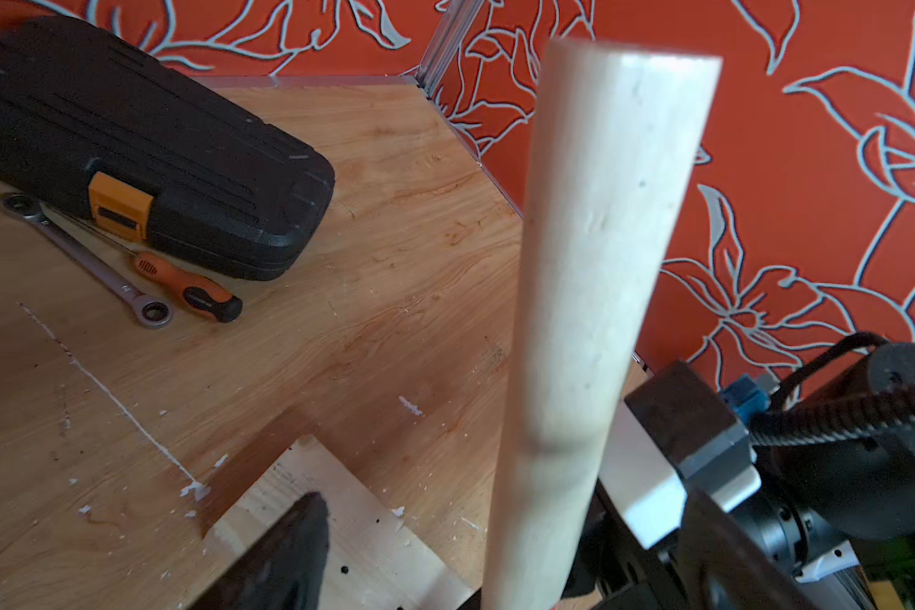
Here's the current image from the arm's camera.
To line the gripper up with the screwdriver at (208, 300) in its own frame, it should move 241 millimetres left and 84 millimetres down.
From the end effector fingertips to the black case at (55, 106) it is 424 millimetres.
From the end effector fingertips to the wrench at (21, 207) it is 443 millimetres.
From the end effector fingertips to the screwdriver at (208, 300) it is 346 millimetres.
